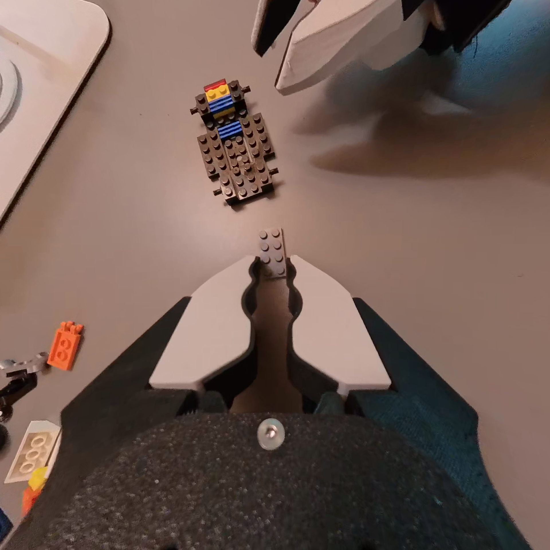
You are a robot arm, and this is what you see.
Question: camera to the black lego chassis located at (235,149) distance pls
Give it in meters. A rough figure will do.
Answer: 0.16 meters.

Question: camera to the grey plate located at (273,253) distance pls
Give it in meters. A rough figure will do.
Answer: 0.15 meters.

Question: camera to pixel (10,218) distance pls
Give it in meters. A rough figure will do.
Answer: 0.18 meters.

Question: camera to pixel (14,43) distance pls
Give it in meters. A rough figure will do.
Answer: 0.20 meters.

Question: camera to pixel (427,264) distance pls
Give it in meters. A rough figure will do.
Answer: 0.14 meters.

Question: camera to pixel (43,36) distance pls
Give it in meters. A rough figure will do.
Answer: 0.19 meters.

